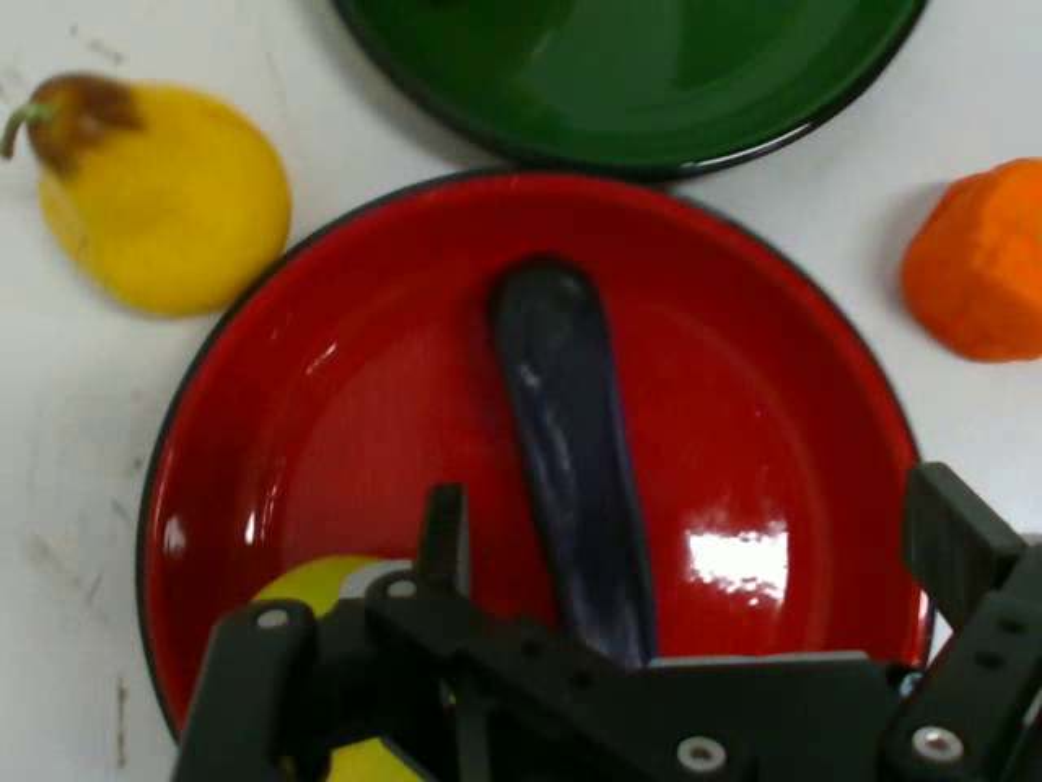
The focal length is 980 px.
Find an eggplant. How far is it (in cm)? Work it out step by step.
Pixel: (569, 456)
Edge pixels: (527, 476), (627, 453)
Apparent size = √((627 − 527)² + (476 − 453)²) = 103 px
Actual size ≈ 3.1 cm
Depth = focal length × actual size / apparent size = 980 × 3.1 / 103 = 29.5 cm
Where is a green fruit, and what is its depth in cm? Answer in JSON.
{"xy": [328, 579], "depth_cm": 25.9}
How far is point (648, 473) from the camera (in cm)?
32.4
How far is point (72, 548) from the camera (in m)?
0.320
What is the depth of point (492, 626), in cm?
12.3
